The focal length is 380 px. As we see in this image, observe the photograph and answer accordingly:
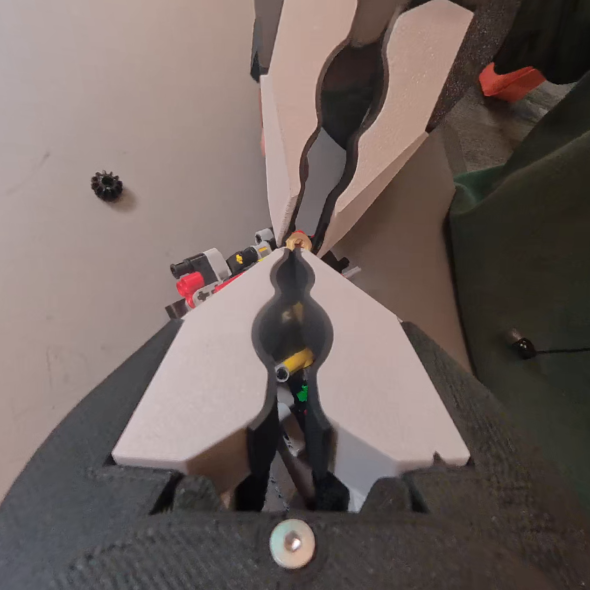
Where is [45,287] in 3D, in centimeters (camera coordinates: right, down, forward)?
(-10.5, -0.3, 15.9)

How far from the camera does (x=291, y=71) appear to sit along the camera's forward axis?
131mm

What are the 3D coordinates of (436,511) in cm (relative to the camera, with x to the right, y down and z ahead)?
(2.2, 3.3, 5.8)

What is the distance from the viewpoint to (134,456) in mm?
65

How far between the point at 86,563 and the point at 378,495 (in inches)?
1.62

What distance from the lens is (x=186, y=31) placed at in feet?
0.731

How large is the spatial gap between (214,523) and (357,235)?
0.739 ft

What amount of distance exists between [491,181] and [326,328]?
29.3 centimetres

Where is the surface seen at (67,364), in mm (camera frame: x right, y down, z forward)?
(-94, 29, 157)

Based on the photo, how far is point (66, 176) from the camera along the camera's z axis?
0.172 m

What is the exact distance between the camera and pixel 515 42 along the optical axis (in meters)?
0.311

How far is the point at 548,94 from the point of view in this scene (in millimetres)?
2359

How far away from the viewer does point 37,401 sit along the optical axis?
0.490 ft

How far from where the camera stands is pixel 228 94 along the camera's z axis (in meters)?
0.229

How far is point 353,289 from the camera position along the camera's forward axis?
4.25 inches

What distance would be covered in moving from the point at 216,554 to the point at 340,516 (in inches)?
0.68
